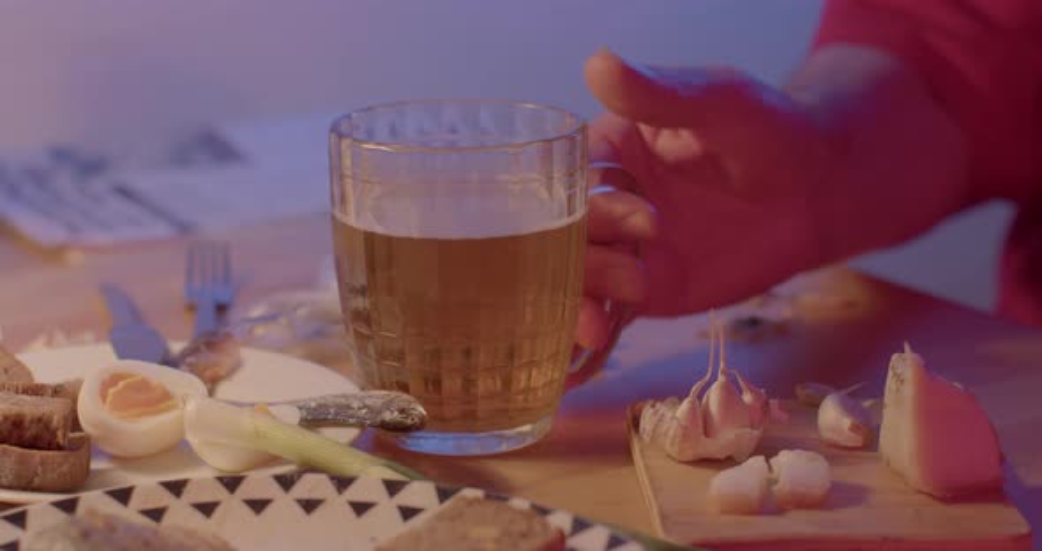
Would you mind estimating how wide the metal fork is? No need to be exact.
I'd estimate 24 millimeters.
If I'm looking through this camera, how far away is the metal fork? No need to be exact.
Around 984 millimeters.
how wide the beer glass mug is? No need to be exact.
Just about 94 millimeters.
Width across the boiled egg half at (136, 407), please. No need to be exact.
Close to 47 millimeters.
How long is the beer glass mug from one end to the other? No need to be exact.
I'd say 133 millimeters.
